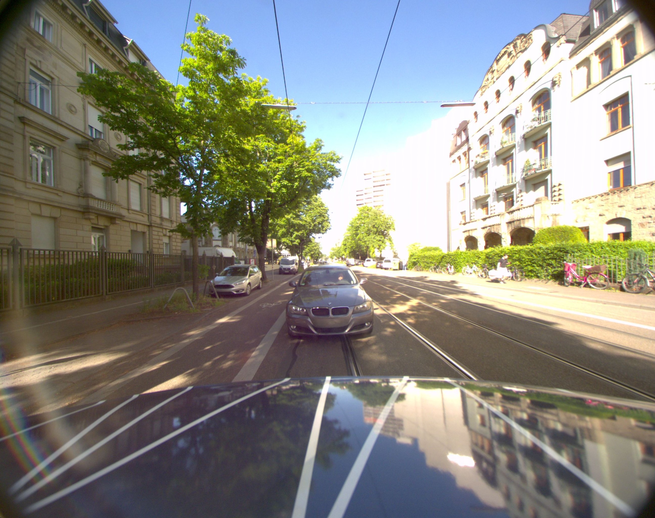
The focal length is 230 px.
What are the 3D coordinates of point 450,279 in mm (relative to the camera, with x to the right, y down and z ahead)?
(9192, 1361, 17406)

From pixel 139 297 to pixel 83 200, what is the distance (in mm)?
8741

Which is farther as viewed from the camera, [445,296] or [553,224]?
[553,224]

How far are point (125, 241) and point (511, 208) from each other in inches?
1264

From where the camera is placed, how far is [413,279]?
18.9m

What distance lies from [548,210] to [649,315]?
1276 centimetres

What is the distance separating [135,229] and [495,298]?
2373 centimetres

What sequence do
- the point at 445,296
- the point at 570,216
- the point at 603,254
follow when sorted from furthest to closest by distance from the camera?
the point at 570,216, the point at 603,254, the point at 445,296

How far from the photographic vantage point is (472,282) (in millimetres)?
14787

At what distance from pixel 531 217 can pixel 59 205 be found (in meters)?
30.0

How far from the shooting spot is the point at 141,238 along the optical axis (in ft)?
62.3

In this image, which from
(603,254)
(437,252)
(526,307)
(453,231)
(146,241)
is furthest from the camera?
(453,231)

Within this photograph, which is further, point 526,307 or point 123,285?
point 123,285

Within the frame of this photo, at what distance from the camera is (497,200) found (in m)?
22.2

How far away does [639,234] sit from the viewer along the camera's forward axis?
1265 cm

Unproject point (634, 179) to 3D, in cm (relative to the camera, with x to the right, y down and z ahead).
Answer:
(1706, -458, 1282)

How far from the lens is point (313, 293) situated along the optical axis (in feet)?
17.2

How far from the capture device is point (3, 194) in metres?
10.2

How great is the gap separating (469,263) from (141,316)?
21.6 metres

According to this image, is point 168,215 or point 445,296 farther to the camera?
point 168,215

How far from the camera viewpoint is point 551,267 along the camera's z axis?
38.4 ft

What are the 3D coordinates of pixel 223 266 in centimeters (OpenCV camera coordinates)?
(-907, 43, 1972)

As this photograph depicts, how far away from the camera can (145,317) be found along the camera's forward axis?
6.76 m
